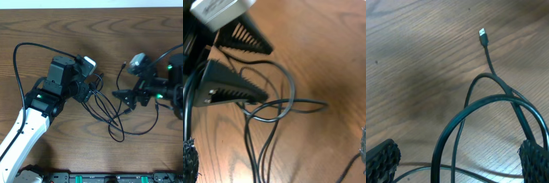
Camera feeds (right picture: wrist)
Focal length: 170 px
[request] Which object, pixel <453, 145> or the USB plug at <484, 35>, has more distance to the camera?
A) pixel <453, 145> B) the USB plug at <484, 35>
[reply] B)
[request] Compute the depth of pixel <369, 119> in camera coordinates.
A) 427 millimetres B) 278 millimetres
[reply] B)
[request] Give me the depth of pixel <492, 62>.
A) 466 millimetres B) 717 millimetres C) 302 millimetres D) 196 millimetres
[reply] C)
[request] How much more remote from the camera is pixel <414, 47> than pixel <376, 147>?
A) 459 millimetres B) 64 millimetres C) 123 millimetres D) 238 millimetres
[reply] D)
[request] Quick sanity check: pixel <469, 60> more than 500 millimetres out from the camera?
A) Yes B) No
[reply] B)
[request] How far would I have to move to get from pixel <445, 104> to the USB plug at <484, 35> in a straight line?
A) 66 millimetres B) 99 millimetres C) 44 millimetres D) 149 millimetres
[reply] D)
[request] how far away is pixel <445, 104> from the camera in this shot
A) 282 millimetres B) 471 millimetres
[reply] A)
